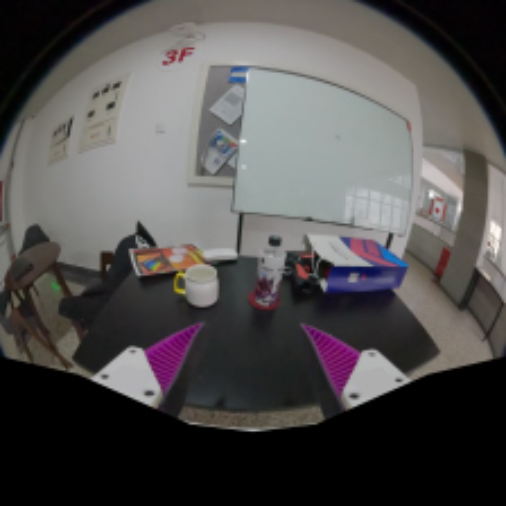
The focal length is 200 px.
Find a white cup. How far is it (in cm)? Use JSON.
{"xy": [202, 288], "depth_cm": 46.7}
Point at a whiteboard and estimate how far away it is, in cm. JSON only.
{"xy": [312, 147], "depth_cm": 93.0}
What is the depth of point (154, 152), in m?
1.23
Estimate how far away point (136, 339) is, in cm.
35.2
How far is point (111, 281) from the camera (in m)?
0.67
